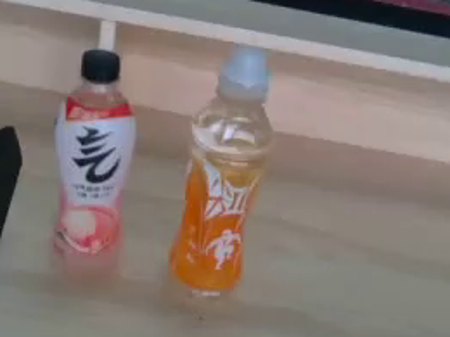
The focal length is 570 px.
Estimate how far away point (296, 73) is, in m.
0.725
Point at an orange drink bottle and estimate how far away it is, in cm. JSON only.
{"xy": [222, 178], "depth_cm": 41.5}
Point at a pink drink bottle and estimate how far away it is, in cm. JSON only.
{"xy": [94, 161], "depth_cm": 40.9}
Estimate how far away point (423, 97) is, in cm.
73.9
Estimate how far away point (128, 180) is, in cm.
64.9
